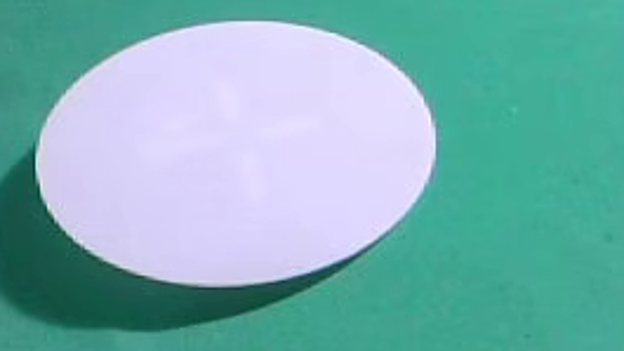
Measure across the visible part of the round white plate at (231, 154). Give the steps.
Physical size ≈ 11.9 cm
Edges: (36, 154), (434, 154)
Size in pixels = 434 - 36 = 398 px
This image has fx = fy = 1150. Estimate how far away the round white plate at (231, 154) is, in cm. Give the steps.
Depth = focal length · physical size / size in pixels = 1150 · 11.9 / 398 = 34.4 cm
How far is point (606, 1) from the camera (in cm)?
39.3
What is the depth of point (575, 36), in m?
0.380
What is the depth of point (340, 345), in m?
0.293
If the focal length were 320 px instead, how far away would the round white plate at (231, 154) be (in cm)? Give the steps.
Depth = focal length · physical size / size in pixels = 320 · 11.9 / 398 = 9.6 cm
